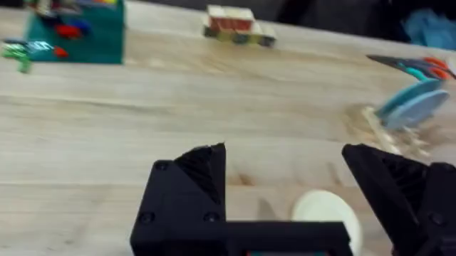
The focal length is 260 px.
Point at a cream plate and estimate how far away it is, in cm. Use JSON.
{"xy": [327, 212], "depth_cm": 42.3}
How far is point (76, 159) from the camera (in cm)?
37.9
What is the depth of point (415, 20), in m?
1.986
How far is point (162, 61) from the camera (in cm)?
50.0
